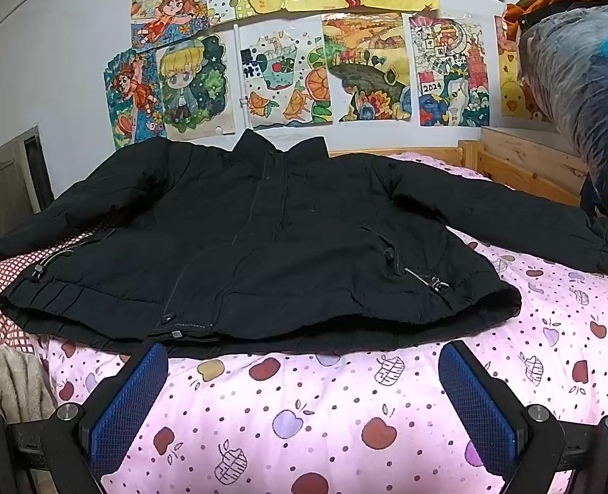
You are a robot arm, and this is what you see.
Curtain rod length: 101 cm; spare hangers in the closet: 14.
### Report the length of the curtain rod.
The curtain rod is 101 cm long.

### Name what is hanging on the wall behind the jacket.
Colourful drawings

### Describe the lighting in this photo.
Fairly even indoor light

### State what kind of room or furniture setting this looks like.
A bed in a bedroom

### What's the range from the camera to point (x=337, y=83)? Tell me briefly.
90.6 cm, roughly.

